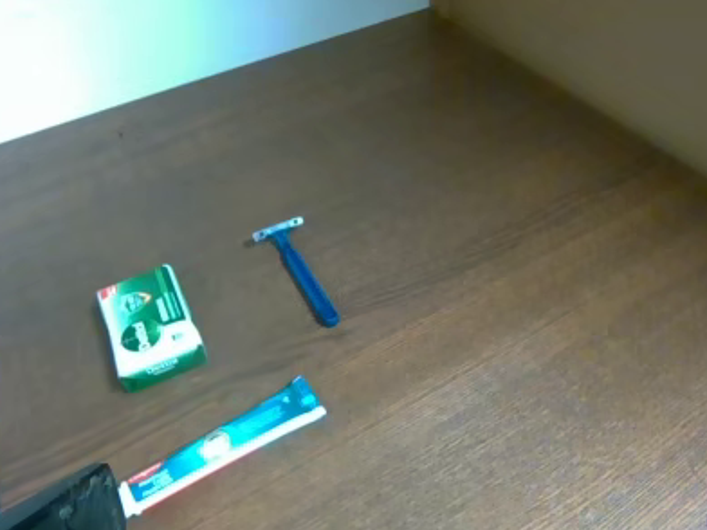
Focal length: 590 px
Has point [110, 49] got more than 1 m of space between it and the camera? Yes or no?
No.
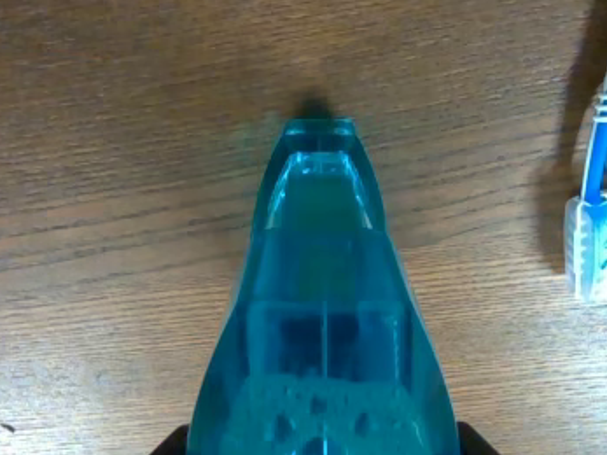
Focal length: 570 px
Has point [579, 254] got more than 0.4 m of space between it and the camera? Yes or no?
No.
